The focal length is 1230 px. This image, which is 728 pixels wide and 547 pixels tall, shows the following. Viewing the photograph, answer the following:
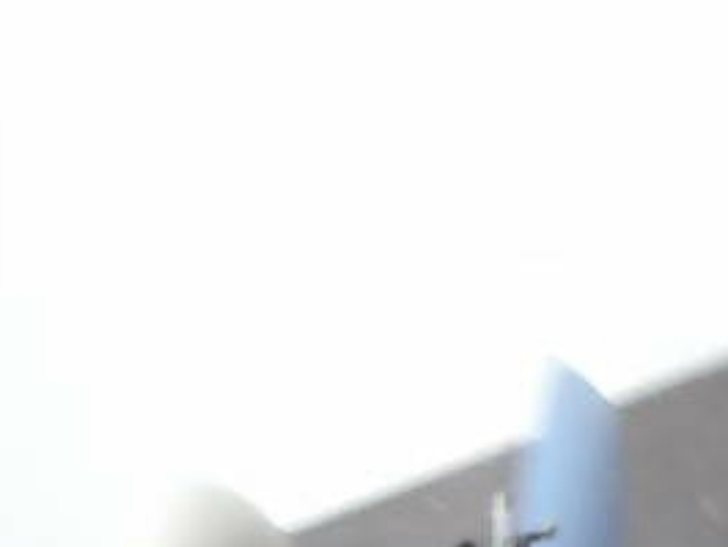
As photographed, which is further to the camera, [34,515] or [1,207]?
[34,515]

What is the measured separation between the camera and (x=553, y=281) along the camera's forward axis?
0.832 metres

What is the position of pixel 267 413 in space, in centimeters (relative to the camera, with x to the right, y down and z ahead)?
(-7.1, 10.4, 92.3)

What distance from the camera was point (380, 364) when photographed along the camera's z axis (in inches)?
34.91

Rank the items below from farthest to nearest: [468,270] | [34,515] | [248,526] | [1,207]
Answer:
[34,515] → [1,207] → [468,270] → [248,526]

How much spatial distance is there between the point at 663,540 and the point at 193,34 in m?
0.444

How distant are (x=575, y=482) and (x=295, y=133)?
0.498 m

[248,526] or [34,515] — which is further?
[34,515]

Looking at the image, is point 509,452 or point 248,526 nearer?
point 248,526

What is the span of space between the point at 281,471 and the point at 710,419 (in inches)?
13.33

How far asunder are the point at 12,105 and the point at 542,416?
1.929ft

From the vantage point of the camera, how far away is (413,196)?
0.836 metres

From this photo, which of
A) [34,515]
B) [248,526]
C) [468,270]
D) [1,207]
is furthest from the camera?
[34,515]

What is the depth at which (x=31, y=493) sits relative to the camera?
999mm

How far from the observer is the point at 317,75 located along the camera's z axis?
82.4 cm

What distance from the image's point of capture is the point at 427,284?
2.808ft

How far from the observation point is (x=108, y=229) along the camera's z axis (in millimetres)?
901

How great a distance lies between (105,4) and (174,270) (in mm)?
186

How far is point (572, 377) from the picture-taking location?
1.425 feet

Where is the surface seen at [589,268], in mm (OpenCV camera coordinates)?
(151, -4, 822)

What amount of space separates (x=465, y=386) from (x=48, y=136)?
335mm

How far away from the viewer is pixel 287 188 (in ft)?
2.811

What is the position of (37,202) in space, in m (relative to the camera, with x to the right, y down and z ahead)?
(-0.228, -0.049, 0.906)
